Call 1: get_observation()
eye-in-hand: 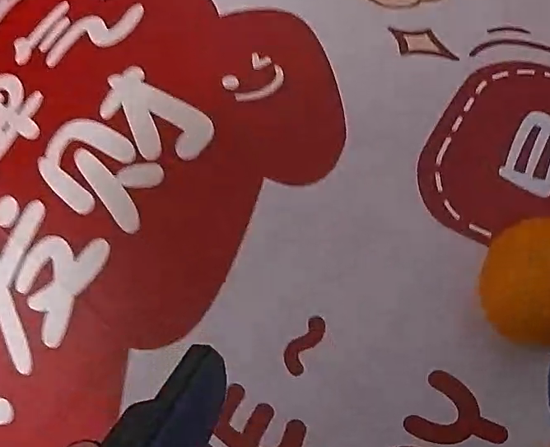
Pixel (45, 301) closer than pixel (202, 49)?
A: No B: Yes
B
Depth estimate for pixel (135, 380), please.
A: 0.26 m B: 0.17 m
B
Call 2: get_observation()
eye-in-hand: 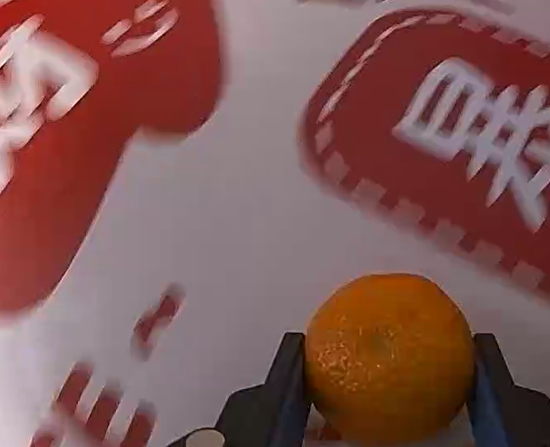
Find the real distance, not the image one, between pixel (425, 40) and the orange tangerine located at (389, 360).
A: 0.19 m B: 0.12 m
B
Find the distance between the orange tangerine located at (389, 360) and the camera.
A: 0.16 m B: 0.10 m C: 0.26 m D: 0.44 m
B
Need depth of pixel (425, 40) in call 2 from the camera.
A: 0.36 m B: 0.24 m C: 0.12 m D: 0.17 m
D
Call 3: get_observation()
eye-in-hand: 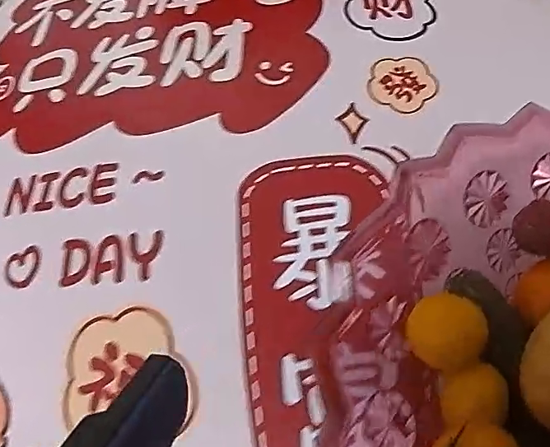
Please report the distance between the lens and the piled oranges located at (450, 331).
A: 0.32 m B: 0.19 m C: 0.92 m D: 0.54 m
B
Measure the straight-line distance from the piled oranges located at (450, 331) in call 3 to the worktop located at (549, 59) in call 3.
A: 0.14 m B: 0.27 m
B
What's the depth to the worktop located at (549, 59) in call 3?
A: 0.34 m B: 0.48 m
A
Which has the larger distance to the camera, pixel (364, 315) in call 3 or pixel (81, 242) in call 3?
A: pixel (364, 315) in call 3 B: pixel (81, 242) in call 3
B
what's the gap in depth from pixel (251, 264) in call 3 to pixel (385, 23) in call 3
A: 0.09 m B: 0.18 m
A
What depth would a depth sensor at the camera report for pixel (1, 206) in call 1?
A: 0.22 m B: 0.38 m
A
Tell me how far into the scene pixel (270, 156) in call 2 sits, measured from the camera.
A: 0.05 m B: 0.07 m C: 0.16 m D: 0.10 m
C
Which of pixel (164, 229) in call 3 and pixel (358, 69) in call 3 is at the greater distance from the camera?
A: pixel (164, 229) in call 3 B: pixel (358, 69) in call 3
B
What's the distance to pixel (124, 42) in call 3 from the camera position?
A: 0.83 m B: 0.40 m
B
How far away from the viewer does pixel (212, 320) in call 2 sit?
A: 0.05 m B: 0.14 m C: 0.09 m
B
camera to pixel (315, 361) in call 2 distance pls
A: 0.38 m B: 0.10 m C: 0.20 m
B
